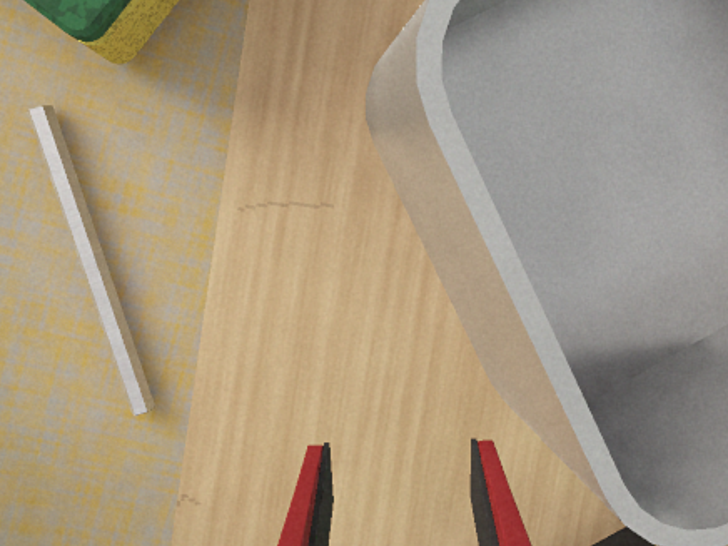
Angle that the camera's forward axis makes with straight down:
11 degrees
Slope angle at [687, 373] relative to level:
90 degrees
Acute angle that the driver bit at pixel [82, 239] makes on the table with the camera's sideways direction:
74 degrees
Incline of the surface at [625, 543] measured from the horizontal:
90 degrees
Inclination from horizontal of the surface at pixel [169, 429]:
0 degrees
